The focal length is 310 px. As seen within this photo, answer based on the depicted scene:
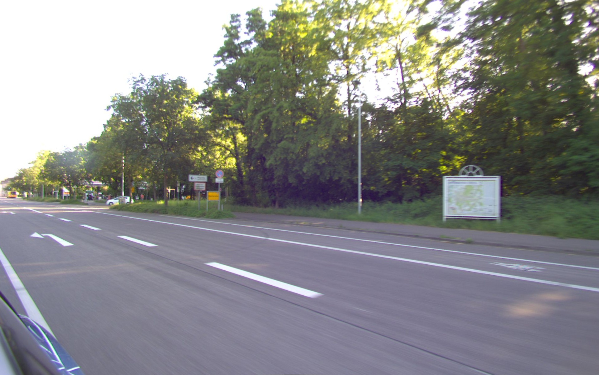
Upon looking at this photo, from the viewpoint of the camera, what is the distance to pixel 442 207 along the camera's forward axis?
1735cm

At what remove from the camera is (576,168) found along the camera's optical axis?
14127 mm

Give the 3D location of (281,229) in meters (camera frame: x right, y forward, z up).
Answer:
(-0.66, 15.33, -2.06)

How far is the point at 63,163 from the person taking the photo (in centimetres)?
5271

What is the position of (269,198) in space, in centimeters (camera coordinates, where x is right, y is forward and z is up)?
(-262, 3171, -119)

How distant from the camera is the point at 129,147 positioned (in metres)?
25.3

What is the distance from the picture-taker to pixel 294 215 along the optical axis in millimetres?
23436

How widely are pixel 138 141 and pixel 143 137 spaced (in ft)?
5.38

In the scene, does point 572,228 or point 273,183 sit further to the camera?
point 273,183

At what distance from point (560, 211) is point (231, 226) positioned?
14.8 metres

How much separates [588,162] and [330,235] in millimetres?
13371

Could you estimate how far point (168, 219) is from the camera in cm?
2139

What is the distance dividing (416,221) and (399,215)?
3.50 feet

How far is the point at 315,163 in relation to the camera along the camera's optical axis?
72.0 feet

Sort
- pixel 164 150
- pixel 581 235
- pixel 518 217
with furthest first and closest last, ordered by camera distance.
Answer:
pixel 164 150 > pixel 518 217 > pixel 581 235

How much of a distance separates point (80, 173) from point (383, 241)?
60628 millimetres

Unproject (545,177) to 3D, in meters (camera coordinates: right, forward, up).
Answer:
(13.78, 17.13, 0.48)

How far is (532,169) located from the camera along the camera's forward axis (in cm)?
1853

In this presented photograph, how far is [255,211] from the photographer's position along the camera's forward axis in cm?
2758

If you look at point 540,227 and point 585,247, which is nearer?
point 585,247

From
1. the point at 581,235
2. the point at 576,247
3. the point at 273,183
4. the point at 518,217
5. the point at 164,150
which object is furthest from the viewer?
the point at 164,150

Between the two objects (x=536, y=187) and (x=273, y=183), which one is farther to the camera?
(x=273, y=183)

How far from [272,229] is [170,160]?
41.8 ft
